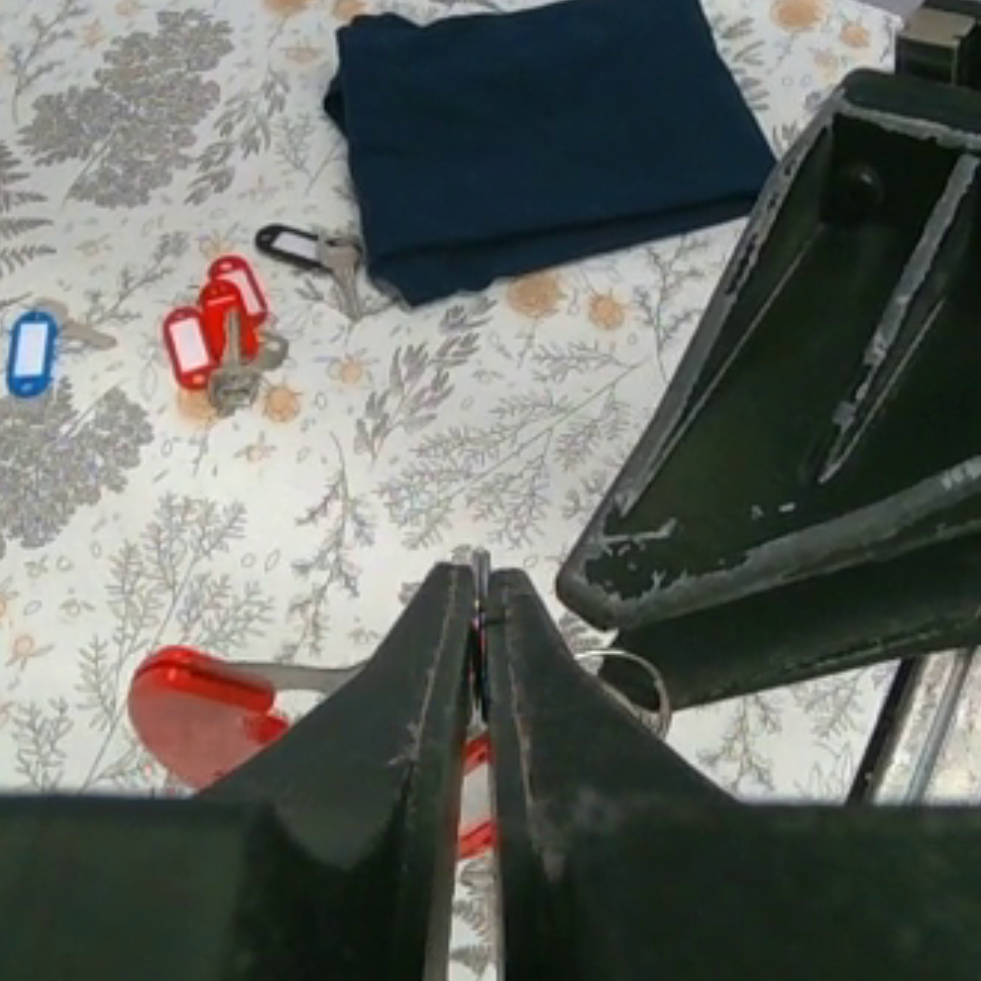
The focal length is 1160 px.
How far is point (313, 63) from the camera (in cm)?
68.3
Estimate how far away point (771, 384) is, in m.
0.159
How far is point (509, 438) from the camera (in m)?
0.571
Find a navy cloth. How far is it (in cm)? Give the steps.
Location: (527, 141)
Opposite edges: (351, 171), (730, 71)
Apparent size = √((730 − 351)² + (171 − 71)²) = 392 px
True size ≈ 22.2 cm
Depth = focal length × true size ÷ apparent size = 1160 × 22.2 ÷ 392 = 65.7 cm
